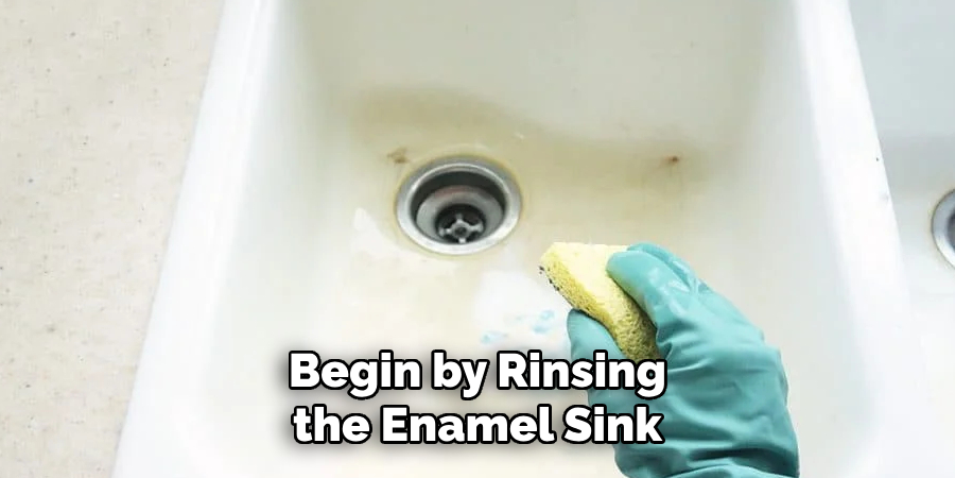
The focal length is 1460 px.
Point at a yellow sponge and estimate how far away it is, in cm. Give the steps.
Position in the image: (600, 294)
Edge pixels: (553, 243), (658, 358)
Apparent size = √((658 − 553)² + (358 − 243)²) = 156 px
Physical size ≈ 11.2 cm
Distance = focal length × physical size / apparent size = 1460 × 11.2 / 156 = 104.8 cm
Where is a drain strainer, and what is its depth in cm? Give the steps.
Position in the image: (458, 205)
Edge pixels: (396, 210), (520, 200)
Apparent size = √((520 − 396)² + (210 − 200)²) = 124 px
Physical size ≈ 11.2 cm
Distance = focal length × physical size / apparent size = 1460 × 11.2 / 124 = 131.9 cm
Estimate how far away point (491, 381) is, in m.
1.182
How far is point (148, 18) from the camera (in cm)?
137.6
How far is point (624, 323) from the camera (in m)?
1.039
